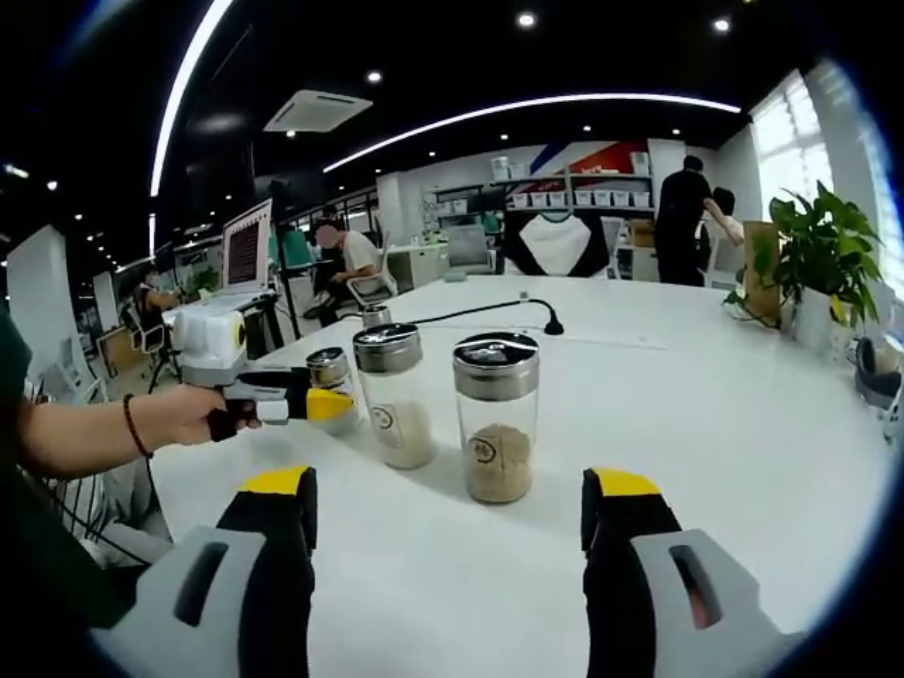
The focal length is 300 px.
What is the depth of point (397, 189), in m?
5.691
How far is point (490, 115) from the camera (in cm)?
380.3
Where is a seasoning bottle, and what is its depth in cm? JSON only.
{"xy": [497, 363], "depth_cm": 16.0}
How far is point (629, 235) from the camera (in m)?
2.275
